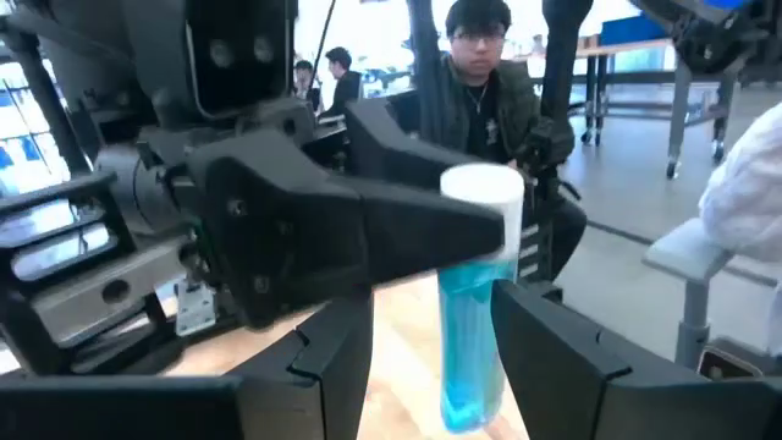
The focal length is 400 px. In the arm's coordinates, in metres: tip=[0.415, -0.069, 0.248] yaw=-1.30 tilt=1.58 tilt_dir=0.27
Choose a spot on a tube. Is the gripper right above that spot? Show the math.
Tube: at (474, 330)
Where the gripper would land: (430, 292)
Gap right in the picture ≈ 0.010 m
Gap up in the picture ≈ 0.001 m
Picture right, in the arm's axes = (cos(yaw), sin(yaw)) = (cos(-1.30), sin(-1.30)) = (0.267, -0.964)
Picture up, in the arm's axes = (-sin(yaw), cos(yaw)) = (0.964, 0.267)
Move = gap right · picture right + gap up · picture up = 0.010 · (0.267, -0.964) + 0.001 · (0.964, 0.267) = (0.004, -0.009) m
New position = tip + move = (0.415, -0.069) + (0.004, -0.009) = (0.419, -0.078) m
Distance to move = √(0.004² + (-0.009)²) = 0.010 m
Lined up (within 0.02 m)? 0.010 < 0.02, so yes
